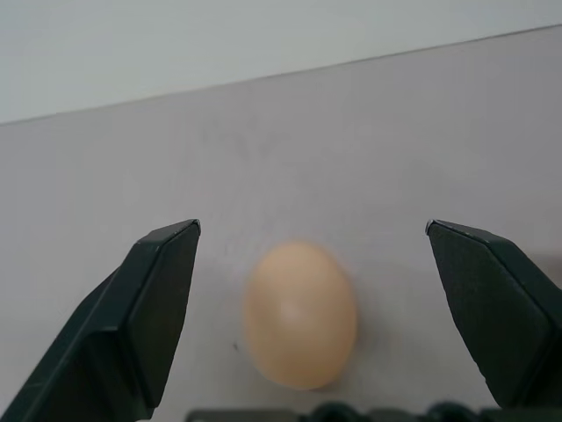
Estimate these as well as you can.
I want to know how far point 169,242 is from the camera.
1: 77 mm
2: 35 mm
1
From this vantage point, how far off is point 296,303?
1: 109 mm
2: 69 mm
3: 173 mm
1
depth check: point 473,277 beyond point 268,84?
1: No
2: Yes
1
